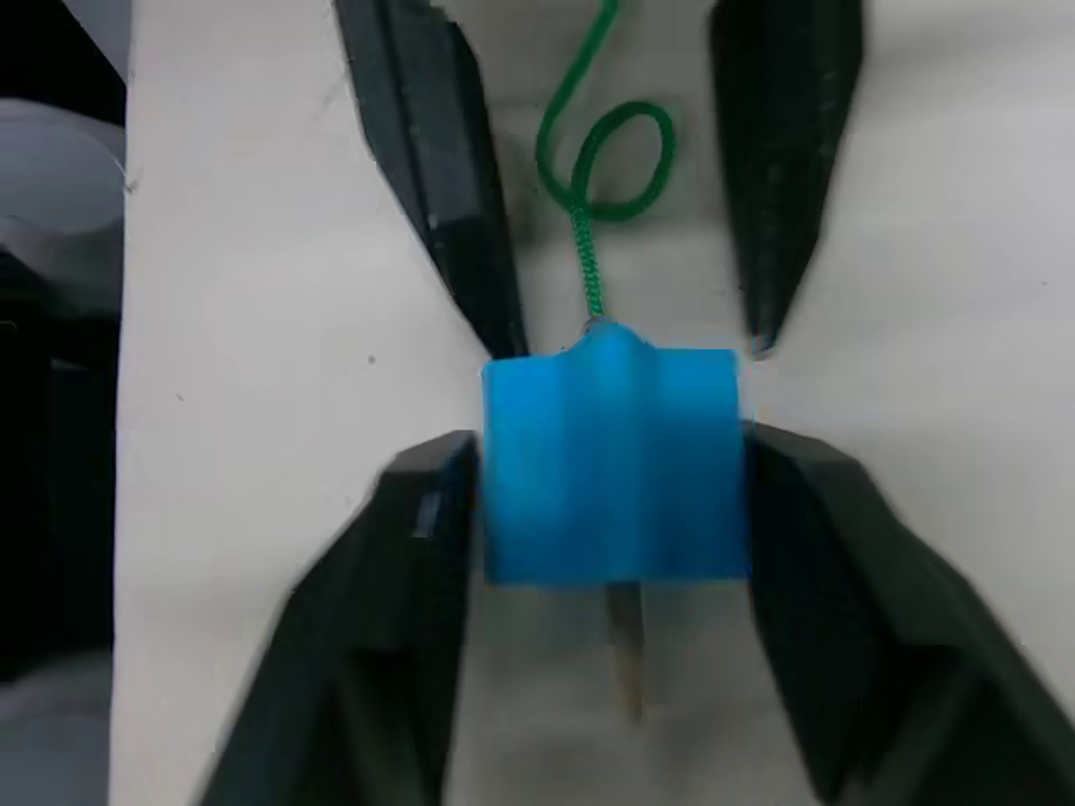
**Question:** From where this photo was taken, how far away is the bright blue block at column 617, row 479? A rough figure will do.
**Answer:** approx. 8 cm

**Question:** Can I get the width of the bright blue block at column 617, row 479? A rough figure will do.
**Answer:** approx. 3 cm

